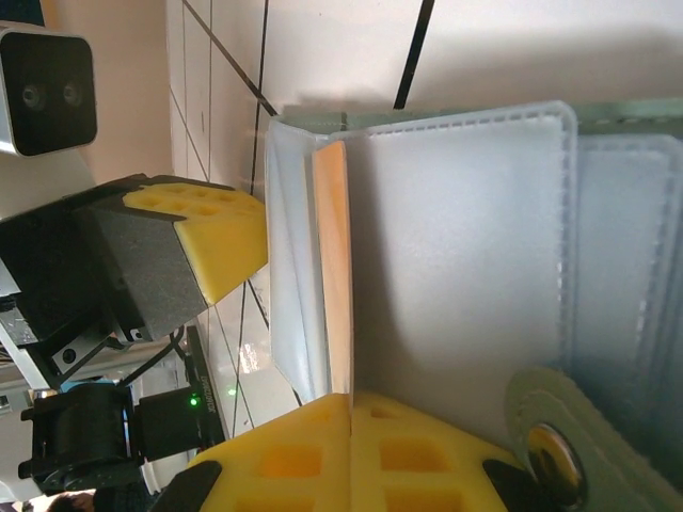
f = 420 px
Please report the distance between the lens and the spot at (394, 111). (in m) 0.095 metres
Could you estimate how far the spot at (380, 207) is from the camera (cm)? 9.0 centimetres
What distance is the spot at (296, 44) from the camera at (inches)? 5.5 inches
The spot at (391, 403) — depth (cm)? 8.2 centimetres
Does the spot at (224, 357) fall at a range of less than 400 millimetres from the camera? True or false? true
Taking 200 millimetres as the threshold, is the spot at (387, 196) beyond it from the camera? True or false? false
